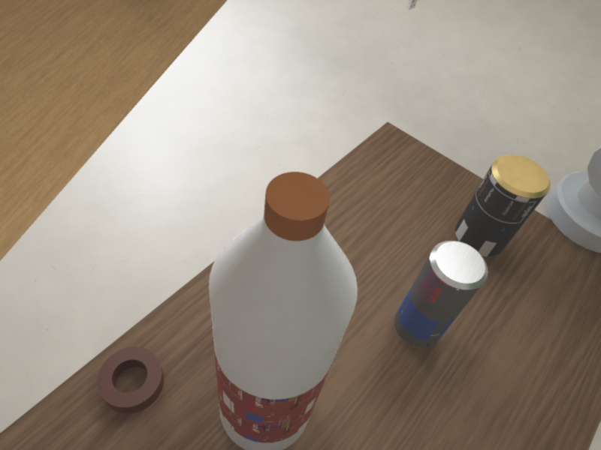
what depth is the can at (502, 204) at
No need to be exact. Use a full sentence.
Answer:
In this image, the depth of the can at (502, 204) is roughly 21 inches.
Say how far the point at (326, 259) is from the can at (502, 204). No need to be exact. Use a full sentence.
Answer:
Between the point at (326, 259) and the can at (502, 204), the distance is 14 inches.
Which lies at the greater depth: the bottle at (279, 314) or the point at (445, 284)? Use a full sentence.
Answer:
Between the point at (445, 284) and the bottle at (279, 314), the one that lies farther from the camera is the point at (445, 284).
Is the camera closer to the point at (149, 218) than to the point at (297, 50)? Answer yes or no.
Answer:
Yes.
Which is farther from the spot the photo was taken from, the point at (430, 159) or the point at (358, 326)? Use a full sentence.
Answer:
Out of the point at (430, 159) and the point at (358, 326), the one further from the camera is the point at (430, 159).
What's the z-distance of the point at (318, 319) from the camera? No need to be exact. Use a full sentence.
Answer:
The scene depth at the point at (318, 319) is 10 inches.
